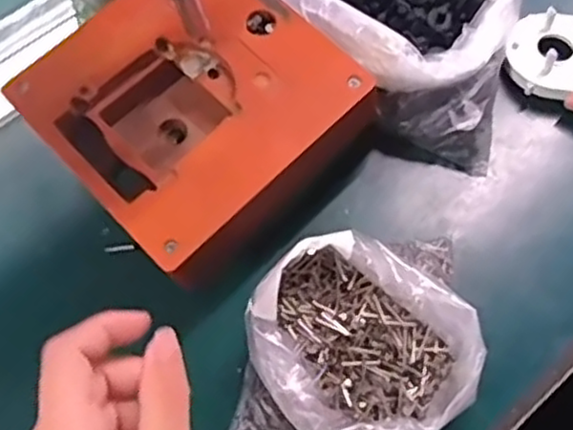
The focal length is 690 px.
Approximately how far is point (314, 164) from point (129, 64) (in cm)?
12.3

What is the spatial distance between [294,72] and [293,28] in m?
0.03

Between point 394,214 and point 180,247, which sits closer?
point 180,247

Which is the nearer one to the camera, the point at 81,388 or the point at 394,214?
the point at 81,388

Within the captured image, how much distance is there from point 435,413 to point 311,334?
0.07 meters

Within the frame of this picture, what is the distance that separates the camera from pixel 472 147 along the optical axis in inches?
16.27

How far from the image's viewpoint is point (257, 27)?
15.62 inches

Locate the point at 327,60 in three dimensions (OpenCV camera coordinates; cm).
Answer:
(2.3, -8.7, 38.3)

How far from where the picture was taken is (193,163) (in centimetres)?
37.1

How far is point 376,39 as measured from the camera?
393 mm

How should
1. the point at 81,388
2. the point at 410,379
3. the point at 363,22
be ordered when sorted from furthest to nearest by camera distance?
1. the point at 363,22
2. the point at 410,379
3. the point at 81,388

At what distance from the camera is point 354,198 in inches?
16.90

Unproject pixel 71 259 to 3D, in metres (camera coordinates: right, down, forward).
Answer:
(-0.126, 0.024, 0.436)

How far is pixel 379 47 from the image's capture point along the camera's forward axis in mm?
393

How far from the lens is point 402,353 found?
0.35m

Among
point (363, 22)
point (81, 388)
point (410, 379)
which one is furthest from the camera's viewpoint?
point (363, 22)

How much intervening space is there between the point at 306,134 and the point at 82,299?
166mm

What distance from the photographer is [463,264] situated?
0.40 meters

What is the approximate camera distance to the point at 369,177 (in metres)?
0.43

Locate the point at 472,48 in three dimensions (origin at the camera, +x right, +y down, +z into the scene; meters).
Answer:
(0.114, -0.103, 0.409)

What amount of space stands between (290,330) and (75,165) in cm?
14.2

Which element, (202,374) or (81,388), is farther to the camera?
(202,374)

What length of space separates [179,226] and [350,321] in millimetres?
100
